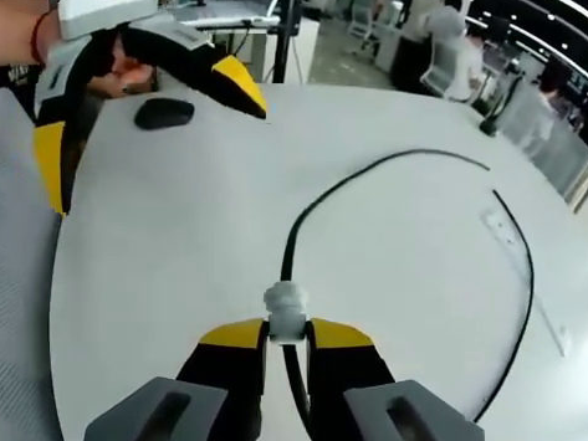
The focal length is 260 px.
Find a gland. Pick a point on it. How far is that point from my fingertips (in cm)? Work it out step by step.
Where the fingertips would meet: pixel (285, 313), depth: about 12.5 cm
Gland: pixel (287, 308), depth: about 10.9 cm
Forward = object depth - fingertip depth = 10.9 - 12.5 = -1.6 cm
Right of the fingertips: about 0.0 cm
Down from the fingertips: about -1.1 cm
Straight-line distance = sqrt(forward^2 + right^2 + down^2) = sqrt((-1.6)^2 + 0.0^2 + (-1.1)^2) = 1.9 cm
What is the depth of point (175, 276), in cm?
21.2
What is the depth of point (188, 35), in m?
0.156
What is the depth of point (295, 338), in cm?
10.4
